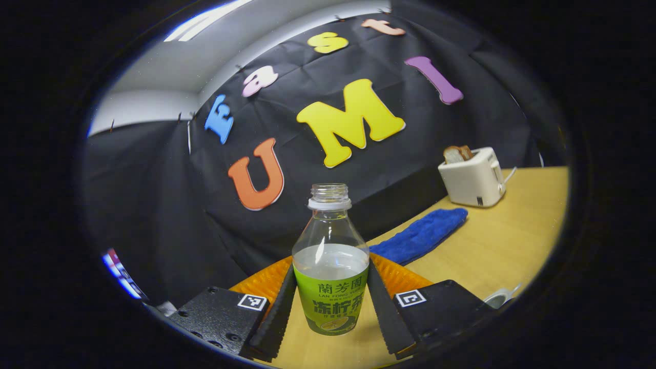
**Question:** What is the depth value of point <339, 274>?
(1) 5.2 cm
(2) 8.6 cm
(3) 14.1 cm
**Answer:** 2

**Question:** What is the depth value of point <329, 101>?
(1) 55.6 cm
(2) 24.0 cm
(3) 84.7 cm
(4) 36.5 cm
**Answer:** 1

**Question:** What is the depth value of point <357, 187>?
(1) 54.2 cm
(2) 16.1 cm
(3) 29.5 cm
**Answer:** 1

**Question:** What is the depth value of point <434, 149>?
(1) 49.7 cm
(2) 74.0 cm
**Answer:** 1

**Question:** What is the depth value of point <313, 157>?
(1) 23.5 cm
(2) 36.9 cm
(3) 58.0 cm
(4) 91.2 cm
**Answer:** 3

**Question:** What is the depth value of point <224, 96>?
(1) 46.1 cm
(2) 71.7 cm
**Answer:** 2

